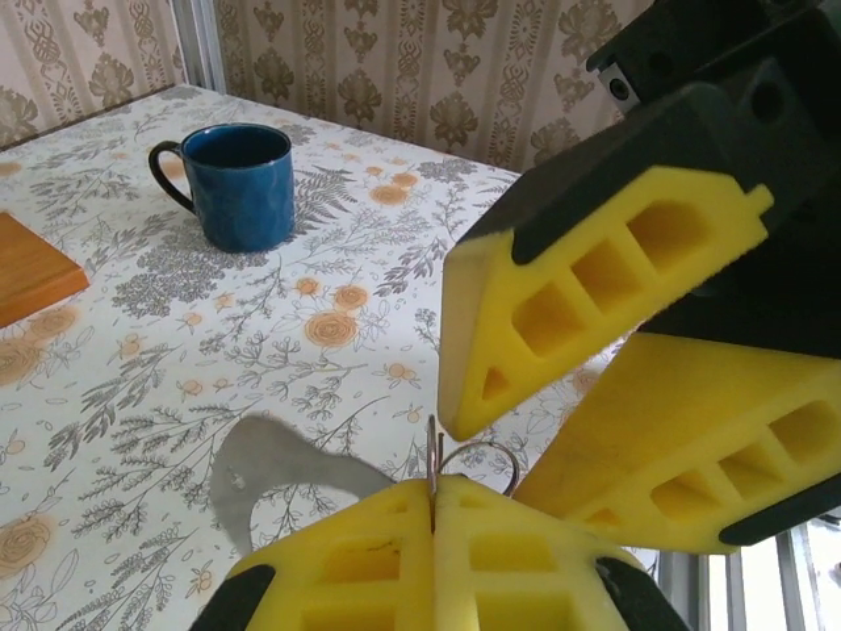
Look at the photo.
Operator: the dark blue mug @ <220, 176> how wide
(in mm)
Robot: Approximately 116 mm.
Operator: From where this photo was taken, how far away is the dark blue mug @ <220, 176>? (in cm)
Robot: I'd estimate 39.7 cm.
